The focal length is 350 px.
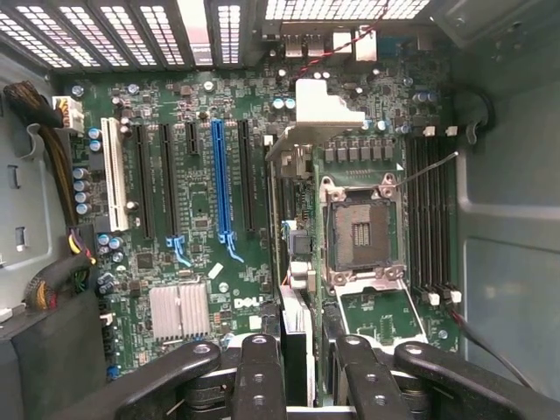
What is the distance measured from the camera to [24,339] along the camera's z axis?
0.171 meters

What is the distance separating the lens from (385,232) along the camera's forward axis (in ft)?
0.985

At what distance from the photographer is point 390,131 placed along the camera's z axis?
0.975 ft

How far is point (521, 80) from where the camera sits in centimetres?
23.7

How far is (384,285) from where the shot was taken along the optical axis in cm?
29.3

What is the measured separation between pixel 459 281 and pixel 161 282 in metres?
0.261

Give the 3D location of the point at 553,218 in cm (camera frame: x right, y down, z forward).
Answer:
(17.7, 0.3, 21.9)

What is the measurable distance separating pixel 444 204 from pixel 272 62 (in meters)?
0.192

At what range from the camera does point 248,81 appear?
0.280 metres

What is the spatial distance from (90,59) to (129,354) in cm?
22.7

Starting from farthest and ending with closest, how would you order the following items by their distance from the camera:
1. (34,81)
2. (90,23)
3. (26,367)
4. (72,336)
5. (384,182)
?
(384,182), (34,81), (72,336), (90,23), (26,367)

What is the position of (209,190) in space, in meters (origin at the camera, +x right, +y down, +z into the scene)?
(-0.056, -0.020, 0.281)

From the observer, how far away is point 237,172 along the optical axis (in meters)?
0.281

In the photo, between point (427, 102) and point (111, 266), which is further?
point (427, 102)

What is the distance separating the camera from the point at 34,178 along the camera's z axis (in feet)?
0.756

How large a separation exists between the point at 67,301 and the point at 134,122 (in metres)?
0.140

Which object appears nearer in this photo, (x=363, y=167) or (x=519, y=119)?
(x=519, y=119)

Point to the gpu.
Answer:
(297, 342)
